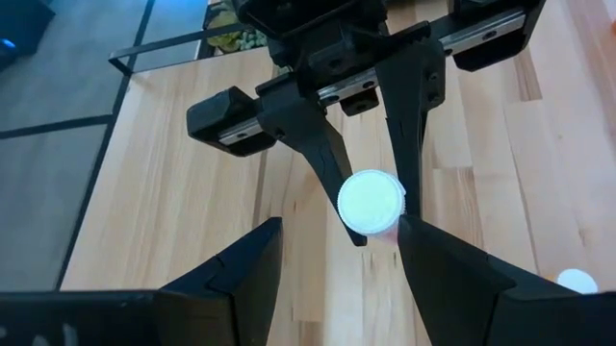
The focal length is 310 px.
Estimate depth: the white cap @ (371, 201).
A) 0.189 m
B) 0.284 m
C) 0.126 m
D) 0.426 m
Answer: C
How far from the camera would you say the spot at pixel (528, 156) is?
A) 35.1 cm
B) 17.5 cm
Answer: A
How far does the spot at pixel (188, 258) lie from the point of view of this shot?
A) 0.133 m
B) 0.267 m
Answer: B
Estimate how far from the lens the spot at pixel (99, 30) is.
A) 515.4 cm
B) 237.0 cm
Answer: B
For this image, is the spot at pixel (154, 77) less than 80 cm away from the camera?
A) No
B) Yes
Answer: B
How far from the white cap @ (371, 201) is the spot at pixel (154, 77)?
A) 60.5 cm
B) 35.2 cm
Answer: B
